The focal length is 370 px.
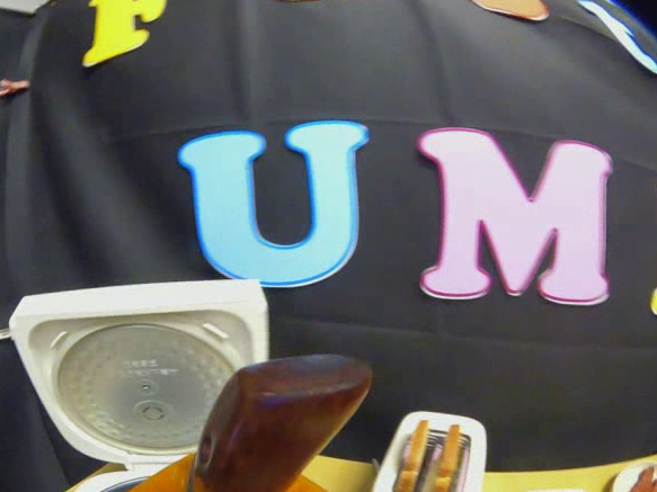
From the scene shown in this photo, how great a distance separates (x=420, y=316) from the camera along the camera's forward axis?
0.58 m

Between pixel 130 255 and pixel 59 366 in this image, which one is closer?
pixel 59 366

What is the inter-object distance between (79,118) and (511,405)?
1.09 m

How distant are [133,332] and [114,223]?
42.7 centimetres

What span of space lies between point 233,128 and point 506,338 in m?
0.62

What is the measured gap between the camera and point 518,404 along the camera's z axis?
56.3 centimetres

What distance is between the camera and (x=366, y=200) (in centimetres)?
58.1

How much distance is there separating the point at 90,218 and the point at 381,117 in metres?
0.57

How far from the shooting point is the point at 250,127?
0.59 m

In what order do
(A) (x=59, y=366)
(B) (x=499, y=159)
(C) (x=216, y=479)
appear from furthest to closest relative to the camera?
(B) (x=499, y=159)
(A) (x=59, y=366)
(C) (x=216, y=479)

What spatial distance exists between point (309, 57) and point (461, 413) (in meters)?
0.76

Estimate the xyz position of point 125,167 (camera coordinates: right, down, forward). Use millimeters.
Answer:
(-376, -188, 607)

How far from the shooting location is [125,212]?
1.971ft

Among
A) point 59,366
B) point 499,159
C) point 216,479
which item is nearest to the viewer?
point 216,479

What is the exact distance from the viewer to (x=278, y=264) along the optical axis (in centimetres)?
60.0

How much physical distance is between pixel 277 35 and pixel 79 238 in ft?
1.94

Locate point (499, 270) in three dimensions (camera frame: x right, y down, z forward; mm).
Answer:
(293, 34, 560)

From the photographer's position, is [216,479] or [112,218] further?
[112,218]

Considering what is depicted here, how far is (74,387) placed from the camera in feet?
0.84

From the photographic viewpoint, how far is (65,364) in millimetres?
248

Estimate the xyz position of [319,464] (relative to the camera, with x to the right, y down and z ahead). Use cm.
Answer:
(1.1, 41.4, 51.4)

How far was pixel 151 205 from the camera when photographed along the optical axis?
0.61 m
